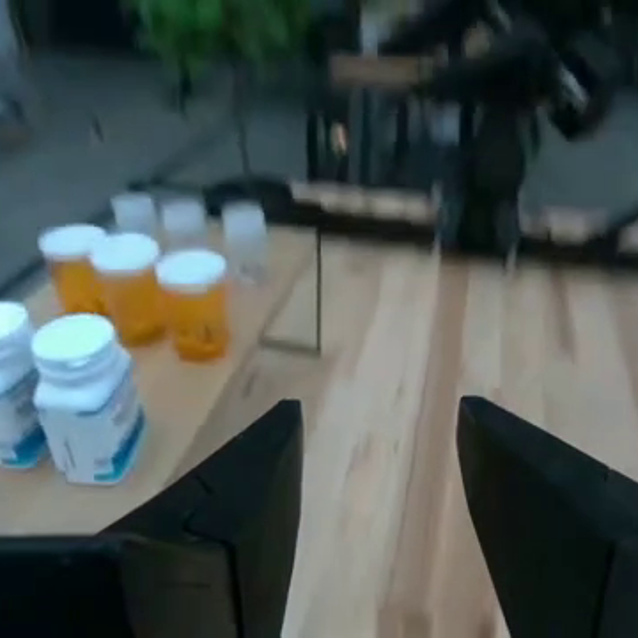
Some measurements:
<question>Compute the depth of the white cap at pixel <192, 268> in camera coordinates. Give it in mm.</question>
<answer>around 374 millimetres</answer>
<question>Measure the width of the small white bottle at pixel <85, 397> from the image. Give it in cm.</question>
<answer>around 4.6 centimetres</answer>
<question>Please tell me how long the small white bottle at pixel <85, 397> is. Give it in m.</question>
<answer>around 0.091 metres</answer>
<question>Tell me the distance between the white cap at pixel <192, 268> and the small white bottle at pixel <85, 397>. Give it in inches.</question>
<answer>around 5.0 inches</answer>
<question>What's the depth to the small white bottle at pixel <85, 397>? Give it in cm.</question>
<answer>around 27.5 centimetres</answer>
